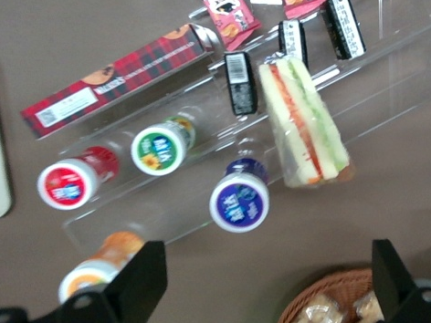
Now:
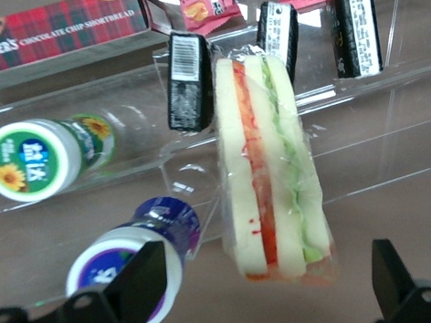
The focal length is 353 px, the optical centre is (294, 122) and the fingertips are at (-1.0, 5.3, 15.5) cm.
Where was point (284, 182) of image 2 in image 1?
[317, 132]
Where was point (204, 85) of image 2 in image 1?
[251, 83]
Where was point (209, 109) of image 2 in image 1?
[255, 98]
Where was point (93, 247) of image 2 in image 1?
[218, 187]
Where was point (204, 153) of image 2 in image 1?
[255, 128]
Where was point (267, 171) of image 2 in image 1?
[306, 127]
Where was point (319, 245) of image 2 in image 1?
[343, 160]
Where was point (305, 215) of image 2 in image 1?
[332, 147]
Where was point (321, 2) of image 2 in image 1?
[316, 7]
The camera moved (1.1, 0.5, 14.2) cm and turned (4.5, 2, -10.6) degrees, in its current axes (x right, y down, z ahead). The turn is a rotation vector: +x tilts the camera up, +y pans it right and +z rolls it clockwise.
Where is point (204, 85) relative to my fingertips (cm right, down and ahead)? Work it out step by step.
Match in image 1: (251, 83)
Lens distortion: small
With the camera's turn undone = (251, 83) rotated by (-4.5, -2, 10.6) degrees = (244, 102)
Parallax in x = 244 - 204 = 40 px
Pixels from centre = 244 - 294 = -50 px
Depth = (focal length × move right - pixels from centre × move ahead) / parallax = (353 × 1.1 - (-50) × 14.2) / 40 = (388.3 - (-710)) / 40 = 1098.3 / 40 = 27.5 cm
Right of the camera = (x - centre x) × depth / focal length = (204 - 294) × 27.5 / 353 = -7.0 cm
Down from the camera = (y - centre y) × depth / focal length = (85 - 122) × 27.5 / 353 = -2.9 cm
Offset = (right, down, depth) - fingertips = (-7.0, -2.9, 27.5) - (-1.0, 5.3, 15.5) = (-6.0, -8.2, 12.0) cm
Between the fingers? no
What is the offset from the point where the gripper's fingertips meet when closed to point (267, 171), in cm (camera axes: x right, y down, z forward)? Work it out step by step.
Match in image 1: (306, 127)
Lens distortion: small
With the camera's turn undone = (306, 127) rotated by (-4.5, -2, 10.6) degrees = (290, 156)
Parallax in x = 290 - 267 = 23 px
Pixels from centre = 290 - 294 = -4 px
Depth = (focal length × move right - pixels from centre × move ahead) / parallax = (353 × 1.1 - (-4) × 14.2) / 23 = (388.3 - (-56.8)) / 23 = 445.1 / 23 = 19.4 cm
Right of the camera = (x - centre x) × depth / focal length = (267 - 294) × 19.4 / 353 = -1.5 cm
Down from the camera = (y - centre y) × depth / focal length = (171 - 122) × 19.4 / 353 = 2.7 cm
Offset = (right, down, depth) - fingertips = (-1.5, 2.7, 19.4) - (-1.0, 5.3, 15.5) = (-0.5, -2.6, 3.9) cm
Between the fingers? no
